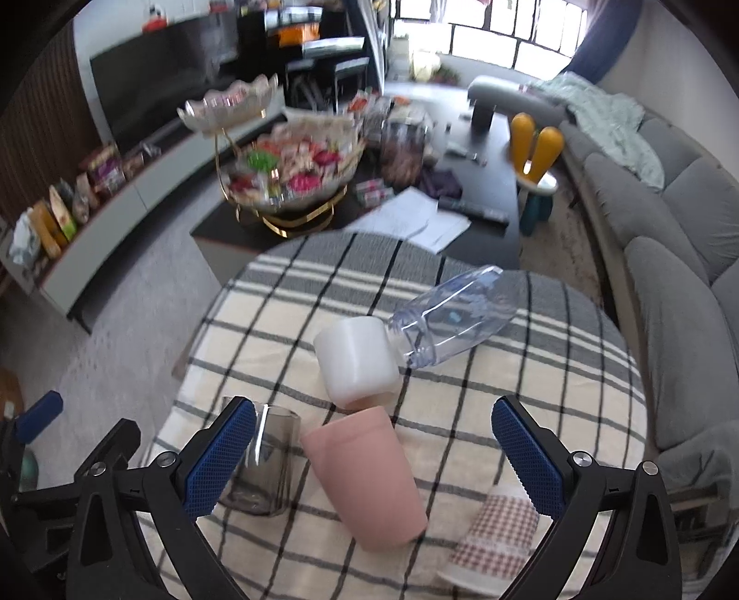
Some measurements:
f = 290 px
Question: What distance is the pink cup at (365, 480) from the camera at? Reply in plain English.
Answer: Its depth is about 171 millimetres.

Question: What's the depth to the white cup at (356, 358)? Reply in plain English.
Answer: Roughly 223 millimetres.

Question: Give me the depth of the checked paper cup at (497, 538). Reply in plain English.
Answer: Roughly 150 millimetres.

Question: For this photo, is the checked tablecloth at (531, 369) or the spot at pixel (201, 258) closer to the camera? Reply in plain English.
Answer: The nearer one is the checked tablecloth at (531, 369).

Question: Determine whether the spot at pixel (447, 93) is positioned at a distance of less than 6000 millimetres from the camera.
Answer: yes

